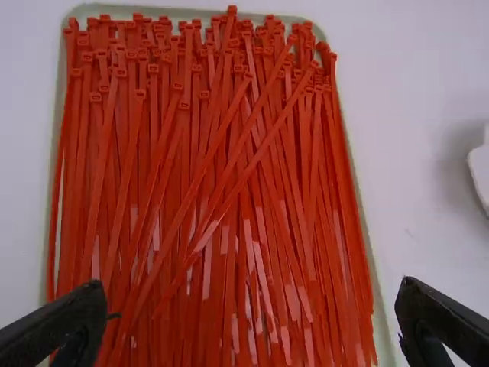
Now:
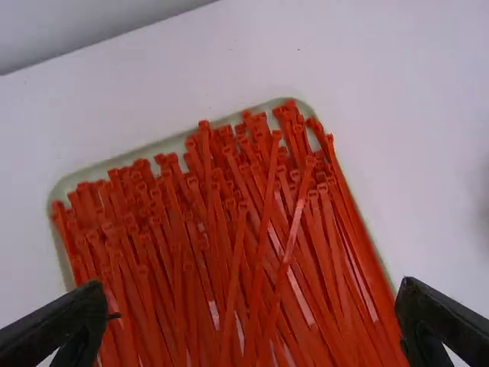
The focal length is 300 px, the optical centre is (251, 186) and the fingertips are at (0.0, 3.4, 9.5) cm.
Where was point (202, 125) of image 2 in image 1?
[231, 8]
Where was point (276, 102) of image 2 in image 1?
[297, 19]
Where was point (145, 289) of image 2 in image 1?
[136, 111]
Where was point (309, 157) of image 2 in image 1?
[312, 64]
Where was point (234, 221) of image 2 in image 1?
[236, 85]
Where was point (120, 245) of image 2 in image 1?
[126, 67]
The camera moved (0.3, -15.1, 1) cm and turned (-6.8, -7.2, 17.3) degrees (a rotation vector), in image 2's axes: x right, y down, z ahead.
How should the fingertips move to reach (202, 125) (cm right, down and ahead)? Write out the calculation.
Match in image 1: (231, 8)
Lens distortion: small
Corrected for the turn = (231, 8) rotated by (6.8, 7.2, -17.3) degrees = (207, -31)
Parallax in y = -31 − 125 = -156 px
Pixels from centre = -31 − 186 = -217 px
Depth = (focal length × move down − pixels from centre × move ahead) / parallax = (300 × (-15.1) − (-217) × 1) / (-156) = (-4530 − (-217)) / (-156) = -4313 / (-156) = 27.6 cm
Right of the camera = (x − centre x) × depth / focal length = (202 − 251) × 27.6 / 300 = -4.5 cm
Down from the camera = (y − centre y) × depth / focal length = (125 − 186) × 27.6 / 300 = -5.6 cm
From the fingertips = (right, down, depth) − fingertips = (-4.5, -5.6, 27.6) − (0.0, 3.4, 9.5) = (-4.5, -9.0, 18.1) cm
Between the fingers? no
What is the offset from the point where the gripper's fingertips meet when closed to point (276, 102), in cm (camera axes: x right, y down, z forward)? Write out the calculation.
Match in image 1: (297, 19)
Lens distortion: small
Corrected for the turn = (297, 19) rotated by (6.8, 7.2, -17.3) degrees = (278, -47)
Parallax in y = -47 − 102 = -149 px
Pixels from centre = -47 − 186 = -233 px
Depth = (focal length × move down − pixels from centre × move ahead) / parallax = (300 × (-15.1) − (-233) × 1) / (-149) = (-4530 − (-233)) / (-149) = -4297 / (-149) = 28.8 cm
Right of the camera = (x − centre x) × depth / focal length = (276 − 251) × 28.8 / 300 = 2.4 cm
Down from the camera = (y − centre y) × depth / focal length = (102 − 186) × 28.8 / 300 = -8.1 cm
From the fingertips = (right, down, depth) − fingertips = (2.4, -8.1, 28.8) − (0.0, 3.4, 9.5) = (2.4, -11.5, 19.3) cm
Between the fingers? no
